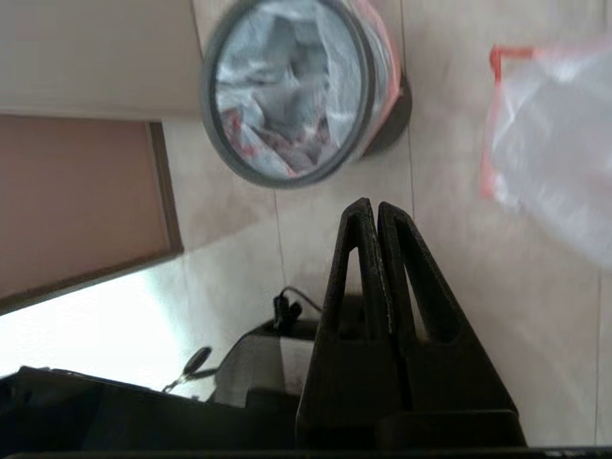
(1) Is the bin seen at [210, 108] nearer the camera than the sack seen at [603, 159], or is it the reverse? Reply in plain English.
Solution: The sack, I think.
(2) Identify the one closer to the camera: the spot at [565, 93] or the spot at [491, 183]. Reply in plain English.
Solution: It looks like the spot at [565, 93] is nearer.
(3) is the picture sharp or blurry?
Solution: a bit blurry overall
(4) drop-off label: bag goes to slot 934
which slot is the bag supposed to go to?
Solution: the bag is supposed to go to slot 934.
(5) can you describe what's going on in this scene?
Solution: a black gripper points down over a pale tiled floor, with a round lined bin ahead of it and a whitish plastic bag with red edging off to the right. there's a brown panel with a dark border on the left, and some dark equipment with a cable near the bottom. bright light falls on the floor at the lower left.
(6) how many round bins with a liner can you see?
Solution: there's one round bin with a liner.
